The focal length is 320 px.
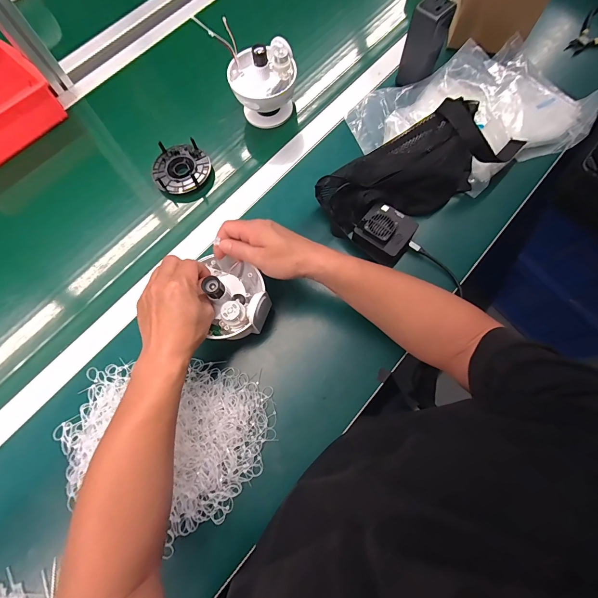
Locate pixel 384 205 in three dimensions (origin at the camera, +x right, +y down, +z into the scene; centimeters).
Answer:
(13.4, -14.6, 49.6)

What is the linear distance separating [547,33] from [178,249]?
0.807 m

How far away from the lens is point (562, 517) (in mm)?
180

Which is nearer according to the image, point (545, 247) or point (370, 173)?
point (370, 173)

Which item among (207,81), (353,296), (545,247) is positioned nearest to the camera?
(353,296)

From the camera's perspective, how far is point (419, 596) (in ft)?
0.612

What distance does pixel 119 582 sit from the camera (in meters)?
0.266

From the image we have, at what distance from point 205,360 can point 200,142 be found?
2.222ft

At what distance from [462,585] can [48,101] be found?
2.805ft

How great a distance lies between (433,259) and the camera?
1.623ft

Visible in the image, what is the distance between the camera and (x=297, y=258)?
1.222 ft

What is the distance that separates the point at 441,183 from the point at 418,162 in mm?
63

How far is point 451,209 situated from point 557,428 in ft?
1.301

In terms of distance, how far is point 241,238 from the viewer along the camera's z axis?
389 mm

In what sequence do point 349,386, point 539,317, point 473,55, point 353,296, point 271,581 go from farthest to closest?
point 539,317 > point 473,55 > point 349,386 > point 353,296 > point 271,581

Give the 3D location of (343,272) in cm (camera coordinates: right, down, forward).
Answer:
(5.3, -3.2, 37.7)

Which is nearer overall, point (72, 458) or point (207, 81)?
point (72, 458)

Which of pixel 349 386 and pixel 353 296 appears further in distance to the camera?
pixel 349 386

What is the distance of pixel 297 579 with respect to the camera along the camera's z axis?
0.258 metres

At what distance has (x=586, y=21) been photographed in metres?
0.569

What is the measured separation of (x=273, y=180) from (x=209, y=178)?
4.55 inches

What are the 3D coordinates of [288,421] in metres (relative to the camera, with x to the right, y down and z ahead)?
(-0.014, 0.169, 0.439)

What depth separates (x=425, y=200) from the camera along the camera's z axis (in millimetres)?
499
